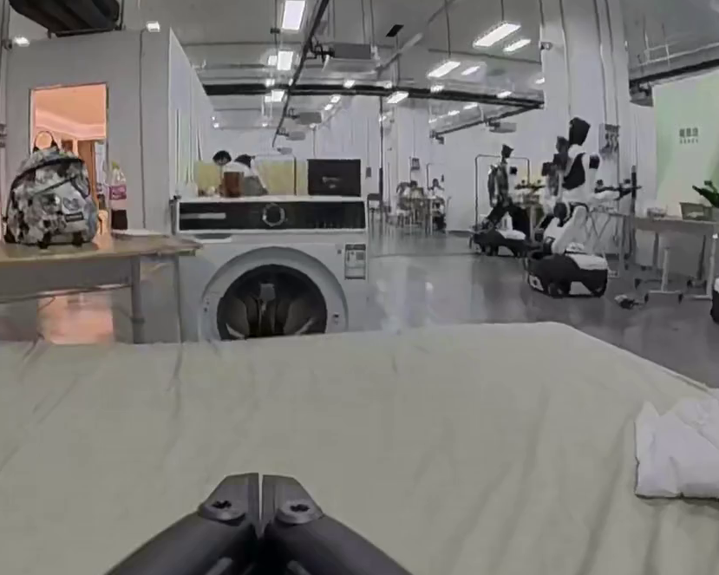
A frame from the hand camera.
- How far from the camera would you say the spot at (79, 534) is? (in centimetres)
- Around 36.3 cm
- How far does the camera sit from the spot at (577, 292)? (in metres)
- Around 4.217 m
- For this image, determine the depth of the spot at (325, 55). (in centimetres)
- Around 748.3 cm
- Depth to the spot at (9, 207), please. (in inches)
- Around 45.2 in
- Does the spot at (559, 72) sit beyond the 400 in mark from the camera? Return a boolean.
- False
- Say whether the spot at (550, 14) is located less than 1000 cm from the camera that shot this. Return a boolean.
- True
